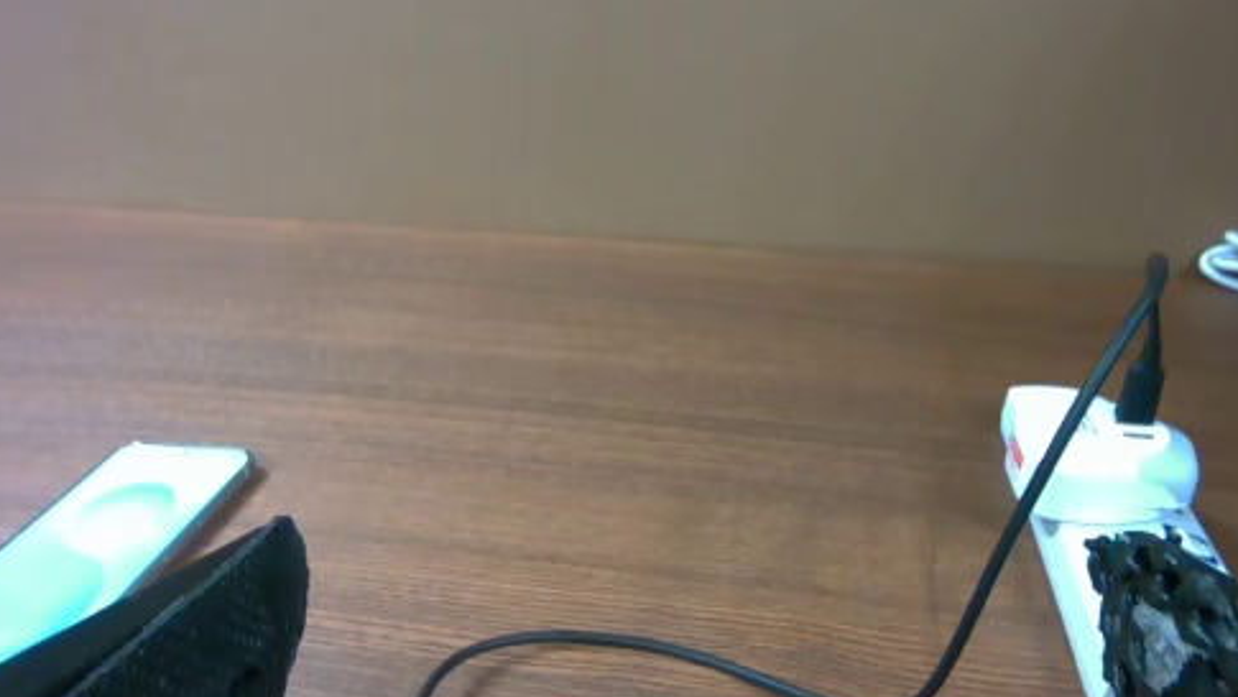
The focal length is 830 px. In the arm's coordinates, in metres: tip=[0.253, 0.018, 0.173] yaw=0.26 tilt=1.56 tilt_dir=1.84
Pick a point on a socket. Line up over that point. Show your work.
Socket: at (1098, 458)
Spot straight below the gripper: below the image
Gap right in the image ≈ 0.158 m
Gap up in the image ≈ 0.194 m
Image right, in the arm's axes = (cos(yaw), sin(yaw)) = (cos(0.26), sin(0.26)) = (0.966, 0.257)
Image up, in the arm's axes = (-sin(yaw), cos(yaw)) = (-0.257, 0.966)
Move = gap right * image right + gap up * image up = 0.158 * (0.966, 0.257) + 0.194 * (-0.257, 0.966) = (0.103, 0.228) m
New position = tip + move = (0.253, 0.018) + (0.103, 0.228) = (0.356, 0.246) m
Distance to move = sqrt(0.103^2 + 0.228^2) = 0.250 m
Lined up before the move (within 0.02 m)? 0.250 >= 0.02, so no
